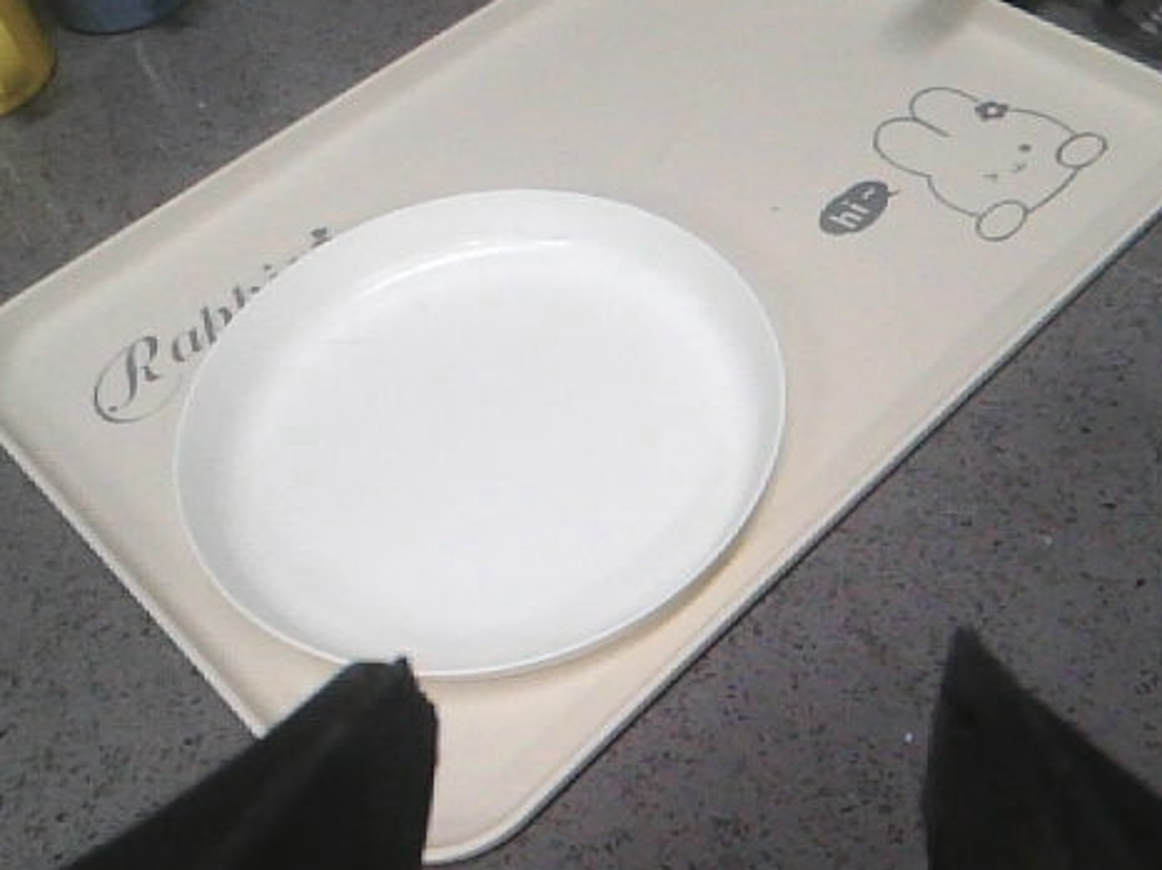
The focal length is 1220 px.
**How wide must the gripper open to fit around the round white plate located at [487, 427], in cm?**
18.2

